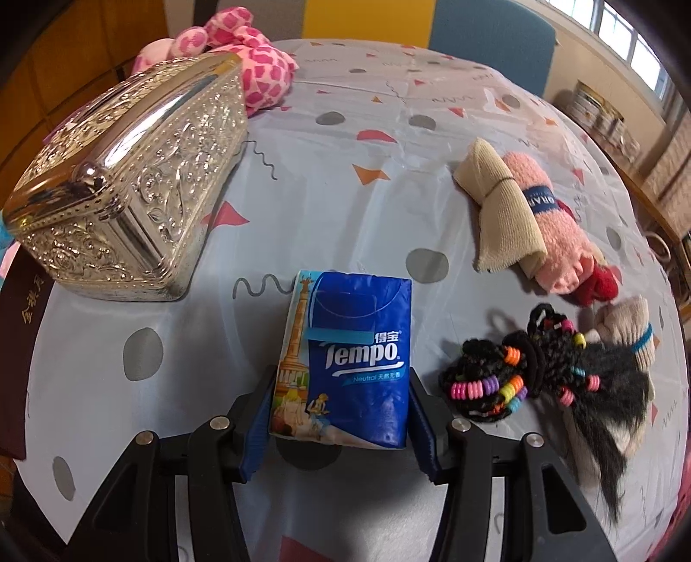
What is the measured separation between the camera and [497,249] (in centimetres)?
14.1

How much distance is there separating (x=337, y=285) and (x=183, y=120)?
0.109m

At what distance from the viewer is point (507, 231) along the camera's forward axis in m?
0.136

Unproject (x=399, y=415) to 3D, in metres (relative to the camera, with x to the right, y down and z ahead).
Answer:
(0.021, 0.040, 0.086)

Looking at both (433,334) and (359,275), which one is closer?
(359,275)

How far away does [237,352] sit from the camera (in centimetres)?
12.1

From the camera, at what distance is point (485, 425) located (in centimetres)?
10.9

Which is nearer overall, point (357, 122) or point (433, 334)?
point (433, 334)

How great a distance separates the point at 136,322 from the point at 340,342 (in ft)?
0.397

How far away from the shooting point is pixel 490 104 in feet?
0.819

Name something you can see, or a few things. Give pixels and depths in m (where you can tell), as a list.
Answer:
- black hairpiece [605, 389]
- pink plush [259, 74]
- hair ties [492, 381]
- tissue pack [346, 359]: 0.095 m
- socks [540, 216]: 0.130 m
- worktop [346, 143]: 0.205 m

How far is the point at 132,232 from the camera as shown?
0.255 feet

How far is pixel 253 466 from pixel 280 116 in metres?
0.298

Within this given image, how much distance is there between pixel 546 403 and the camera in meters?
0.112

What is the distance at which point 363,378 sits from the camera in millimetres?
91

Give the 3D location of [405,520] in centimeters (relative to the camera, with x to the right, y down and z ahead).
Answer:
(3.0, 9.8, 8.7)

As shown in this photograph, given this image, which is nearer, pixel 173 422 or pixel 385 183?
pixel 173 422

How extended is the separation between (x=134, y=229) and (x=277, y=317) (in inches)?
3.18
